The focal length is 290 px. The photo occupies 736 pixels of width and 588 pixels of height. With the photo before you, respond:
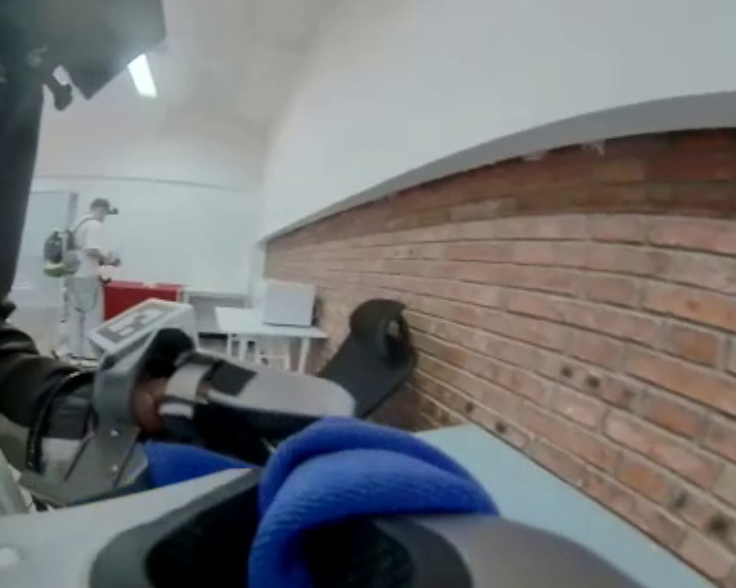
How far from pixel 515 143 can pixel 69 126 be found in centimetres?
502.2

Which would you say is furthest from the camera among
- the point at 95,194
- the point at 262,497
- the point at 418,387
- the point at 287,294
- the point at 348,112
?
the point at 95,194

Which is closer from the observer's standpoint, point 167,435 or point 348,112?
point 167,435

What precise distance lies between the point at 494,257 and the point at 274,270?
8.737ft

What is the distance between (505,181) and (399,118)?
16.65 inches

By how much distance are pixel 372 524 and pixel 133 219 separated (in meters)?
4.243

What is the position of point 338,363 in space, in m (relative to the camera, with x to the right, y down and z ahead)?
(-0.108, 0.268, 1.097)

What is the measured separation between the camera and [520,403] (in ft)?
2.114

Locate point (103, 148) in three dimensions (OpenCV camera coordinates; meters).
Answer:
(-3.338, -2.138, 2.662)

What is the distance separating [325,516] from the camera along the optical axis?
6.7 cm

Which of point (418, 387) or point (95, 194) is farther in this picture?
point (95, 194)

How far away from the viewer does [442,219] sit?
959 millimetres

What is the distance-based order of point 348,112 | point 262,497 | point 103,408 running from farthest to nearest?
point 348,112 > point 103,408 > point 262,497

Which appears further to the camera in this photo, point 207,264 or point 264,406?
point 207,264

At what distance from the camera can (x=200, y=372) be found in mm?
140

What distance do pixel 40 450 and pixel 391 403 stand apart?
3.459 feet

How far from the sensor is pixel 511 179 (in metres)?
0.747

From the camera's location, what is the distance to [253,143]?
11.524 feet

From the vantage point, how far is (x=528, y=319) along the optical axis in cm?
67.4

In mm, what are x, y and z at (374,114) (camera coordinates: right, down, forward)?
(55, -709, 1096)

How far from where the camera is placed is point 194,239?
3244 mm

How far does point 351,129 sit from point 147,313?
1349 millimetres

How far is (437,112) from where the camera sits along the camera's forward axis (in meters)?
0.788
